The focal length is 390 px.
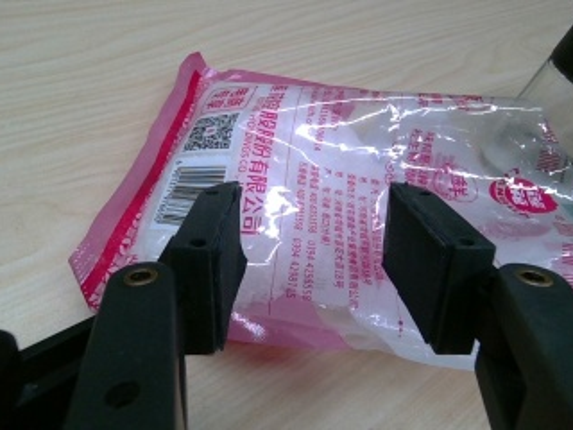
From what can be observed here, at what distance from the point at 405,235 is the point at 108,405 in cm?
7.0

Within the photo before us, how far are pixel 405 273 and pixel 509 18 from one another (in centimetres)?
40.7

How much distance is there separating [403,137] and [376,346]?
0.09m

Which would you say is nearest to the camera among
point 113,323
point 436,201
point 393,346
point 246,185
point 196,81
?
point 113,323

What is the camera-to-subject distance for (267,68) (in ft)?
0.84

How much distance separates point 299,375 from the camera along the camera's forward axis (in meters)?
0.14

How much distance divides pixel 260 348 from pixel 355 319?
0.04 metres

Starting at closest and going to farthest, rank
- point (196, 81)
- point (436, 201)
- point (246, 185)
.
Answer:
point (436, 201)
point (246, 185)
point (196, 81)

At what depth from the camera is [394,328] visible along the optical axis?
127 mm

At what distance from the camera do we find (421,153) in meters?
0.17

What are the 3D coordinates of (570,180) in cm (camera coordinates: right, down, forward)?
(12.7, -1.6, 17.1)

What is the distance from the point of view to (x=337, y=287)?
134 mm

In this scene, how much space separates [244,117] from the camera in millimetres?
166

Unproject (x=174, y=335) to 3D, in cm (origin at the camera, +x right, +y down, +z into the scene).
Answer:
(-1.7, 1.9, 6.0)

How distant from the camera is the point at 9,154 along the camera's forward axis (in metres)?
0.18

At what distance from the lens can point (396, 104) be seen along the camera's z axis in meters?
0.17

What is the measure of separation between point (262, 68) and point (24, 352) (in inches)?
8.88

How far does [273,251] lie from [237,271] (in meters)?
0.04

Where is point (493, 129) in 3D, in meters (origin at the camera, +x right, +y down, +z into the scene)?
(0.090, -0.037, 0.167)

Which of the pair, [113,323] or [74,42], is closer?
[113,323]

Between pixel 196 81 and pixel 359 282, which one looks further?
pixel 196 81

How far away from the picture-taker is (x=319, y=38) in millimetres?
292

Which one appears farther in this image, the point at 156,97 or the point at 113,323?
the point at 156,97
